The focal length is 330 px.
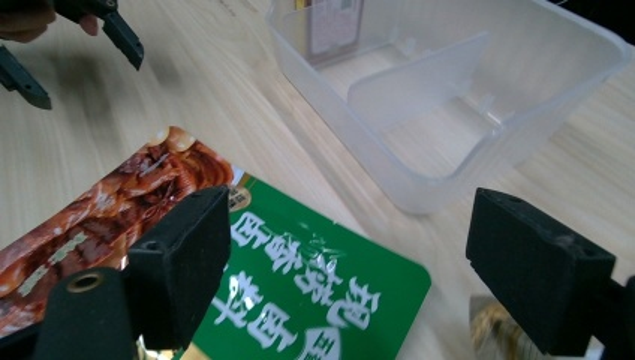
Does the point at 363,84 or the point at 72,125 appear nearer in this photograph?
the point at 363,84

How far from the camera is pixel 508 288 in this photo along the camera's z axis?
0.08 metres

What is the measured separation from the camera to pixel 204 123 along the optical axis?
279 mm

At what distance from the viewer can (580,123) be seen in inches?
10.90

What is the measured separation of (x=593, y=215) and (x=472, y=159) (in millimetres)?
127

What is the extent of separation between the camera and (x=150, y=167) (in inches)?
9.32

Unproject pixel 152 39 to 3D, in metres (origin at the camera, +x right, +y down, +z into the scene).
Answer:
(-0.183, -0.157, 0.359)

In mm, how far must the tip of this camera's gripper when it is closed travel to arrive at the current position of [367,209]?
118

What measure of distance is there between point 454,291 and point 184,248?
0.17m

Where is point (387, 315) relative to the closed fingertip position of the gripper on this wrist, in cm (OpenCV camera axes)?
(2.9, 6.3, 6.1)

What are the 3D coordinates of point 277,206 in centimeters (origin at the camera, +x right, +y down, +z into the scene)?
(-2.6, 1.7, 21.8)

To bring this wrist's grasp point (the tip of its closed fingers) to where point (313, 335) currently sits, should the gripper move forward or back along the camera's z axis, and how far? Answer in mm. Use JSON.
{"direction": "forward", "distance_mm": 59}

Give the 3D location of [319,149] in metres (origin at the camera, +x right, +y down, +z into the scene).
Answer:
(0.003, -0.025, 0.260)

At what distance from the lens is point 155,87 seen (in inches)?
12.20

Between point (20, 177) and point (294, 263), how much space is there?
0.23 meters

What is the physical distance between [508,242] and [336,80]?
258mm

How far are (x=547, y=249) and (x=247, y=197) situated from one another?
181 mm

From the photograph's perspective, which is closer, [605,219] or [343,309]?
[343,309]

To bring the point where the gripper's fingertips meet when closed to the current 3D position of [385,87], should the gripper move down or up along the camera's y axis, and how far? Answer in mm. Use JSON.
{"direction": "up", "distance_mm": 74}

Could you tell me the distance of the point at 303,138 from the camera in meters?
0.27

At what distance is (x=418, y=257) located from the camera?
0.20m

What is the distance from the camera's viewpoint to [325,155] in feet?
0.84

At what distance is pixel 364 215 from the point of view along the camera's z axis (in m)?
0.22

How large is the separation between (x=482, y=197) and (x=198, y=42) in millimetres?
353

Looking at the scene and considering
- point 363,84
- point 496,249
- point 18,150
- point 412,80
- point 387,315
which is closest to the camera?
point 496,249

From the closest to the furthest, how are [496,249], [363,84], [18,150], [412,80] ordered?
1. [496,249]
2. [363,84]
3. [412,80]
4. [18,150]

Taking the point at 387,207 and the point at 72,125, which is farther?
the point at 72,125
